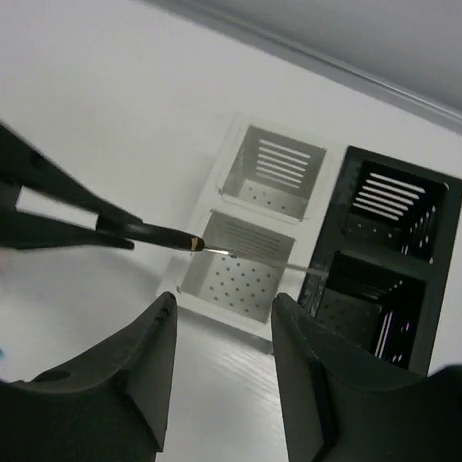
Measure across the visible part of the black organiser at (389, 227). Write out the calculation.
Actual span ≈ 10.5 cm
Opposite edges: (318, 237), (446, 278)
Span in the image = √((446 − 318)² + (278 − 237)²) = 134 px
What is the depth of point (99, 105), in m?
0.53
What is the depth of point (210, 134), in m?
0.51
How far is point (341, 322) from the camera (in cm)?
40.5
